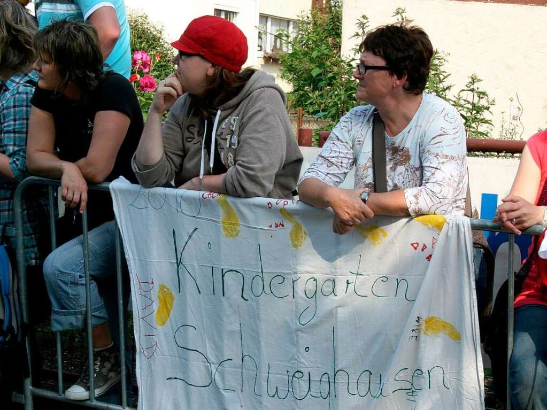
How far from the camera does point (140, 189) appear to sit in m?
3.37

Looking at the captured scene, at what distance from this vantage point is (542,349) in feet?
9.07

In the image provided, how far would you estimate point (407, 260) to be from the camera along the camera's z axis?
9.41 feet

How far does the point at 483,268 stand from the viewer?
118 inches

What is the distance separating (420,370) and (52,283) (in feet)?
5.98

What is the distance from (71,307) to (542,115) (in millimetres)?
8317

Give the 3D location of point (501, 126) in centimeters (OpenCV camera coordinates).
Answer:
(320, -110, 957)

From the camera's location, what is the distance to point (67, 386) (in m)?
4.21

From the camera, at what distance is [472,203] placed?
4875mm

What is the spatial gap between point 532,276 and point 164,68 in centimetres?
1449

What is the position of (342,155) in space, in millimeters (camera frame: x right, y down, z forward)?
(326, -233, 3230)

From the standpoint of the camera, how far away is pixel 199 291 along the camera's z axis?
326 centimetres

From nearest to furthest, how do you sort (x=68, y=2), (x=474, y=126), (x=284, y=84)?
(x=68, y=2) < (x=474, y=126) < (x=284, y=84)

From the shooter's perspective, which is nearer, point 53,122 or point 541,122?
point 53,122

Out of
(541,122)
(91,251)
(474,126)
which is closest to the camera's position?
(91,251)

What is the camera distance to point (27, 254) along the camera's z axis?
12.3ft

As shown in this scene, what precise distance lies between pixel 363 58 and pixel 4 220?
7.17 ft

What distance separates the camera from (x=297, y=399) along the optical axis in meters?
3.12

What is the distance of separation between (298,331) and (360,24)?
5.16 m

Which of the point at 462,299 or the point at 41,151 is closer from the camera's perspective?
the point at 462,299

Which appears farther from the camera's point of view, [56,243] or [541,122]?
[541,122]

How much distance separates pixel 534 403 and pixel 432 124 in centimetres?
122

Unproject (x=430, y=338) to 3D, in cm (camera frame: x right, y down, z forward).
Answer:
(66, 55, 285)
